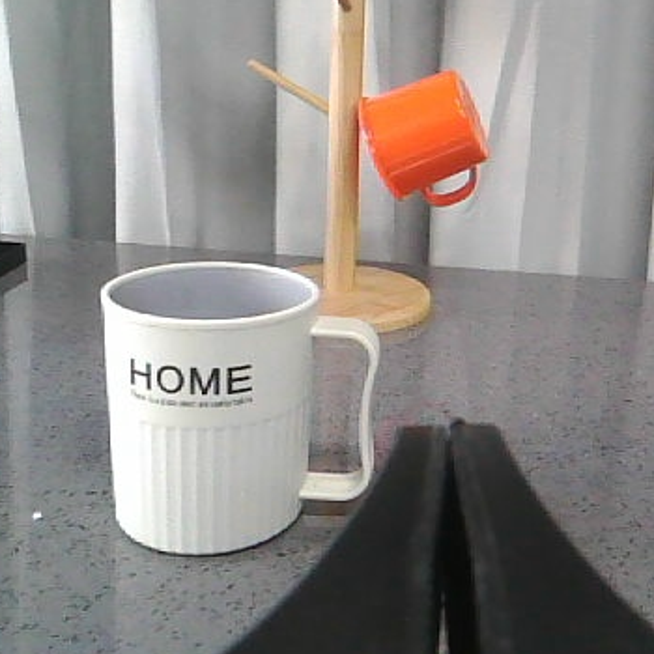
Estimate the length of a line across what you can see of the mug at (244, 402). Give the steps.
Physical size: about 11.9 cm
Endpoints: (237, 263), (253, 546)
Apparent size = sqrt((253 - 237)^2 + (546 - 263)^2) = 283 px
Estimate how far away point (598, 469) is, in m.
0.45
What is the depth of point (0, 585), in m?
0.33
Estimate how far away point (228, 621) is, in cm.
32.1
